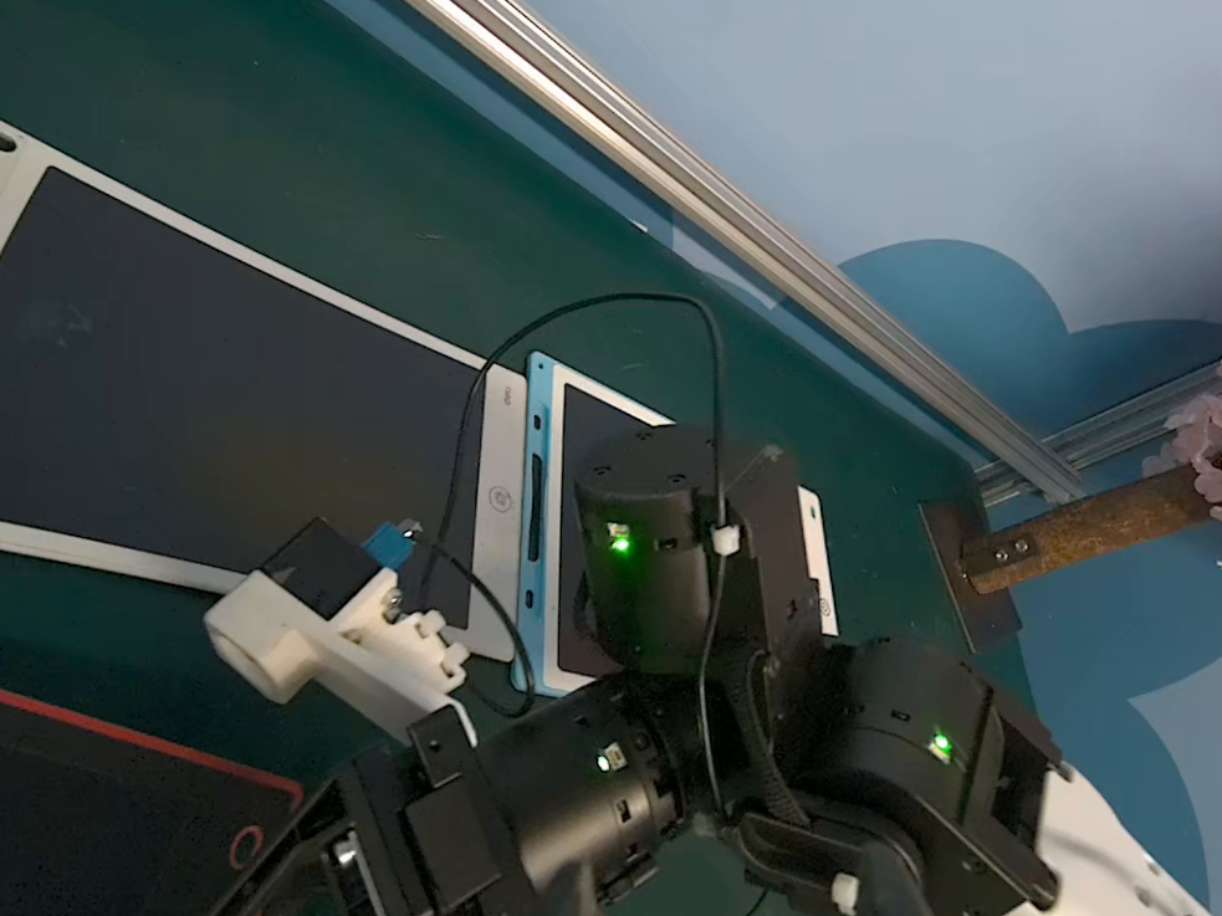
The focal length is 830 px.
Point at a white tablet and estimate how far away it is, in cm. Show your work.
Pixel: (117, 398)
Edges: (82, 565), (240, 245)
Span in pixels = √((240 − 82)² + (565 − 245)²) = 357 px
Real span ≈ 13.9 cm
Distance from the camera = focal length × real span / span in pixels = 830 × 13.9 / 357 = 32.3 cm
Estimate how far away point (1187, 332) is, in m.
0.771
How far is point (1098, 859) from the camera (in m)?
0.233
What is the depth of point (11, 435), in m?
0.280
